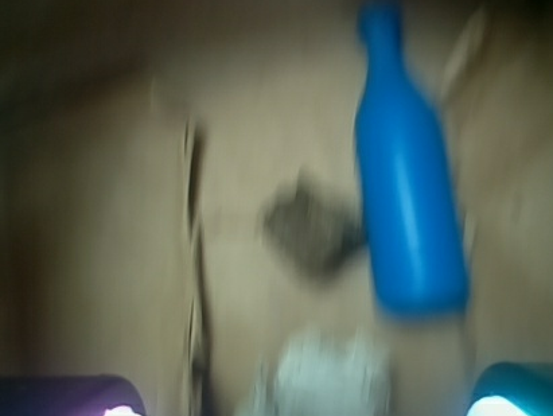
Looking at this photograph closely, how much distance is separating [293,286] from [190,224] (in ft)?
0.163

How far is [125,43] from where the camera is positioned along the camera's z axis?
0.191 metres

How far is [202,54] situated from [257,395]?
14.3 cm

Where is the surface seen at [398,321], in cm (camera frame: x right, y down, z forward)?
(4.8, 4.4, 16.8)

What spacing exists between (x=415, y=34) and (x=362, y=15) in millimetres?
22

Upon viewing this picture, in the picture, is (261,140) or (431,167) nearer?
(431,167)

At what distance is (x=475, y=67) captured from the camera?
0.565 feet

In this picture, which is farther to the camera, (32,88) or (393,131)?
(32,88)

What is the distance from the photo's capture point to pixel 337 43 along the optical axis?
186 mm

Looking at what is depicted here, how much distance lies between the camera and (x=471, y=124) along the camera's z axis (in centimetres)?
17.1

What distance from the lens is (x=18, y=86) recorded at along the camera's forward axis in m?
0.200

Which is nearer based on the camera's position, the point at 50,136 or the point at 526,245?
the point at 526,245

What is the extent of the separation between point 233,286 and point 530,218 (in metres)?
0.119

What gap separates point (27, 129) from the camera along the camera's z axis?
20.3cm

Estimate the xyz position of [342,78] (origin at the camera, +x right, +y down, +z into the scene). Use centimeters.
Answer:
(2.7, -5.3, 18.4)

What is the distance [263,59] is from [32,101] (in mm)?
106

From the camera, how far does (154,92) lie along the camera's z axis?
0.637 ft

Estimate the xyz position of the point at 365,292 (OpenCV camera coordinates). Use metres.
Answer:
(0.035, 0.033, 0.172)

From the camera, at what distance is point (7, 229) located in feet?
0.653

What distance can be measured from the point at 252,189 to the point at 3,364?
5.39 inches

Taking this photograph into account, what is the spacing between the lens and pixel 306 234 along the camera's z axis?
0.174 metres
